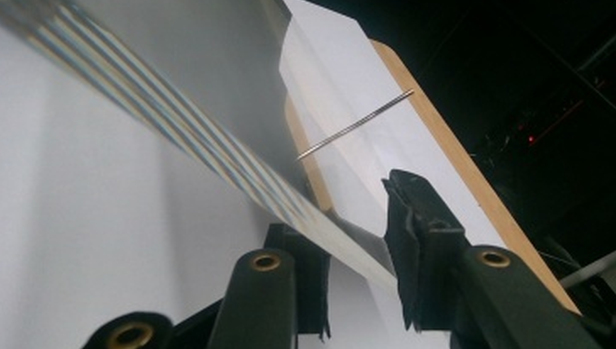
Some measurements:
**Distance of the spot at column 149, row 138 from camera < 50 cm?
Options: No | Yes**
Yes

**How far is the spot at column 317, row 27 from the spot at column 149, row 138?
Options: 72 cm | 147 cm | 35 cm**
35 cm

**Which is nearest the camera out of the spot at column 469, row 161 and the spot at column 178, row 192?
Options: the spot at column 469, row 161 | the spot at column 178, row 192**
the spot at column 178, row 192

